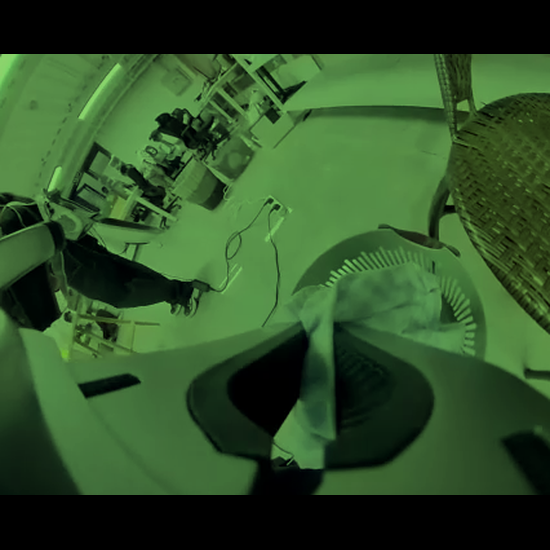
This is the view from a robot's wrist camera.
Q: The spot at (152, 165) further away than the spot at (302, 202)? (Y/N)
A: Y.
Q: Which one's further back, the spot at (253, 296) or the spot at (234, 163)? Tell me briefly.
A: That's the spot at (234, 163).
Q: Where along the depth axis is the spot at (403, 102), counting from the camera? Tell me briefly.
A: Depth: 18.4 inches.
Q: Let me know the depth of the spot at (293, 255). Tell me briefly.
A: Somewhere near 34.1 inches.
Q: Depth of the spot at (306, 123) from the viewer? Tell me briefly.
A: Somewhere near 48.3 inches.
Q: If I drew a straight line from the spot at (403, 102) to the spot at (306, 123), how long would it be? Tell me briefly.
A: approx 37.8 inches
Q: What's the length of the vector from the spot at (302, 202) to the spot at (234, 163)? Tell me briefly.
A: About 42.2 inches, straight-line.
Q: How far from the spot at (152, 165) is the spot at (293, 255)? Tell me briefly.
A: It comes to 163.9 inches.
